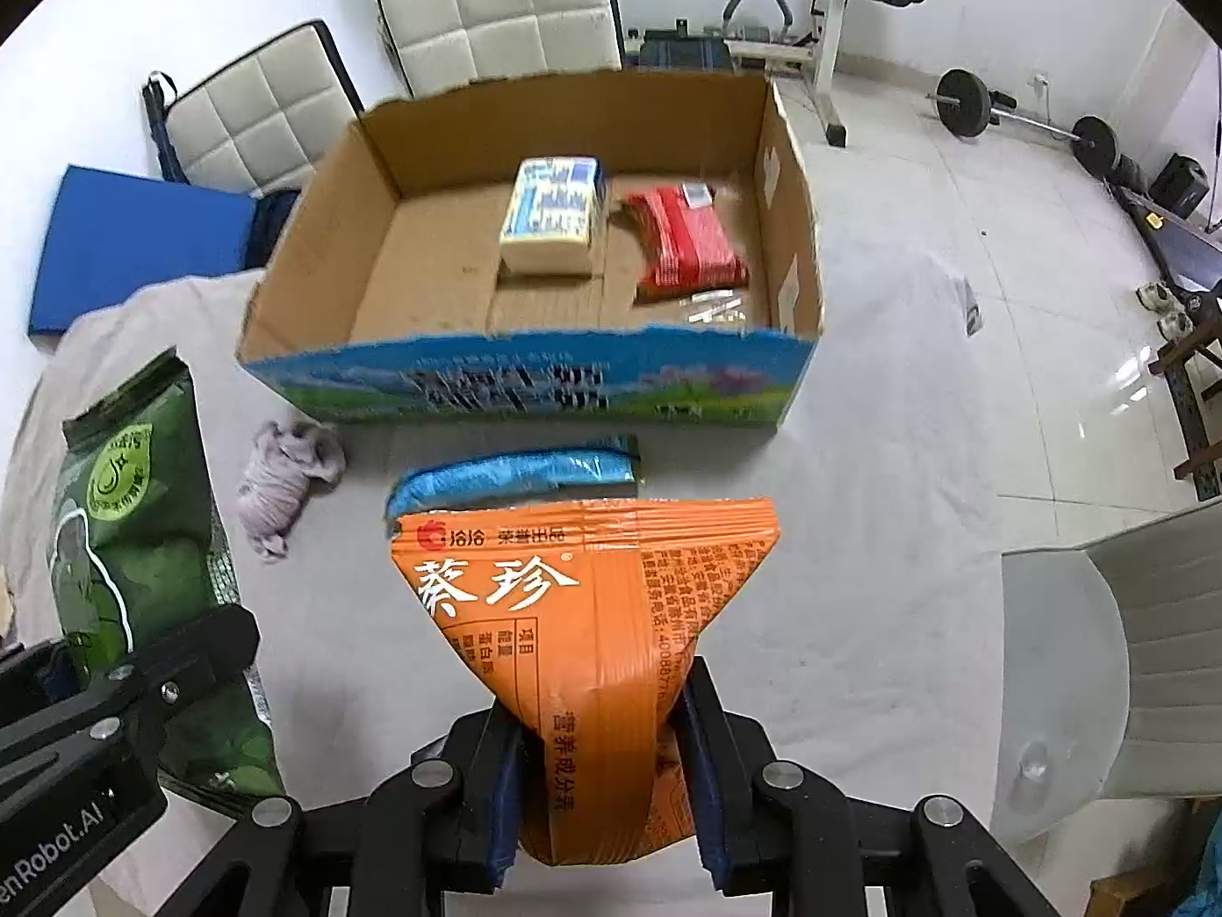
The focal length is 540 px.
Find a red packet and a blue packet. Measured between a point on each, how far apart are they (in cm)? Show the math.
Red packet: pixel (680, 234), depth ≈ 34.3 cm
Blue packet: pixel (513, 477), depth ≈ 33.2 cm
Offset in the image plane ≈ 20.9 cm
Depth offset = 34.3 − 33.2 = 1.1 cm
Distance = √(offset in the image plane² + depth offset²) = √(20.9² + 1.1²) = 20.9 cm
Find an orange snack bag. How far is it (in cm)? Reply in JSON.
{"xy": [583, 602], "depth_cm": 9.4}
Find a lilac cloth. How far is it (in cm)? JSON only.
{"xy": [285, 481], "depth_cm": 35.0}
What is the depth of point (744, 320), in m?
0.36
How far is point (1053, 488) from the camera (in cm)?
100.9
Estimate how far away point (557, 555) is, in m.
0.10
